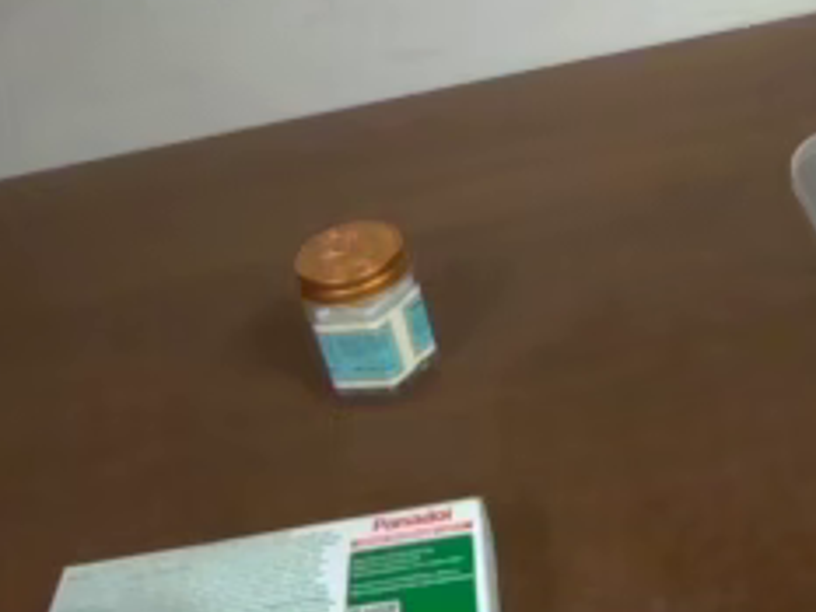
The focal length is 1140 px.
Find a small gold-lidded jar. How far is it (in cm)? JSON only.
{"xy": [358, 281], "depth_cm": 38.7}
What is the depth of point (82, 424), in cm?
42.7
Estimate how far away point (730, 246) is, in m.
0.447
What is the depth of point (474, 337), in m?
0.428
